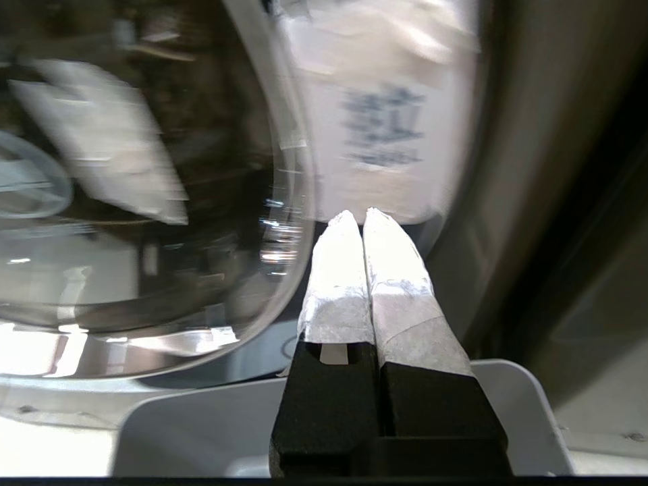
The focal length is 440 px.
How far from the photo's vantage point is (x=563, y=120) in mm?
193

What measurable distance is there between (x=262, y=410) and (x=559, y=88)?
1.271ft

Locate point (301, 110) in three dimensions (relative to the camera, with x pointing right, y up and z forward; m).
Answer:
(-0.008, 0.046, 0.153)

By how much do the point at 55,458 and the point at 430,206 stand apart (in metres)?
0.739

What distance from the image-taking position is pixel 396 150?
0.168 m

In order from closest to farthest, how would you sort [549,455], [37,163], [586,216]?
[37,163], [586,216], [549,455]

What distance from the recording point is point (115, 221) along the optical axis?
0.726ft

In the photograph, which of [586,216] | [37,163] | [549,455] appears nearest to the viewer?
[37,163]

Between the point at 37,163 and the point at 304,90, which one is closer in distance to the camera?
the point at 304,90

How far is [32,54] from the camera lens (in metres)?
0.150

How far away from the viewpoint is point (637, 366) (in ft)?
1.089

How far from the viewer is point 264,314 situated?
27.8 cm

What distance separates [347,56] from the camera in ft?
0.450

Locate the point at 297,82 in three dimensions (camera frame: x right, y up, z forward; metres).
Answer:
(-0.009, 0.053, 0.144)

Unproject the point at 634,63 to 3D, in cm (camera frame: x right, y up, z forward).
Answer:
(12.8, 7.4, 17.9)

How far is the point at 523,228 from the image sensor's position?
0.266 m

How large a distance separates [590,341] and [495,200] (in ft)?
0.600

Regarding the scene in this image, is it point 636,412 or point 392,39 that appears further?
point 636,412

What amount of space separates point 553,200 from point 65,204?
10.20 inches

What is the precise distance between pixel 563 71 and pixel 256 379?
0.333 metres

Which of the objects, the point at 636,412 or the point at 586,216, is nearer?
the point at 586,216

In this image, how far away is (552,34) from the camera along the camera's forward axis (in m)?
0.151

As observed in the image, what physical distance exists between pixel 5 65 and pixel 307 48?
10.8 centimetres
